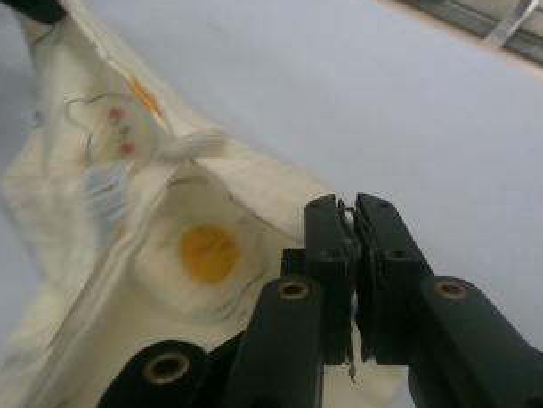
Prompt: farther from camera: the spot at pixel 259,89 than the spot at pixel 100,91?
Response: Yes.

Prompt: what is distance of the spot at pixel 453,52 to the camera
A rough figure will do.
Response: 0.30m.

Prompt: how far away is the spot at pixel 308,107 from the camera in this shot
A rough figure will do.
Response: 0.28m.

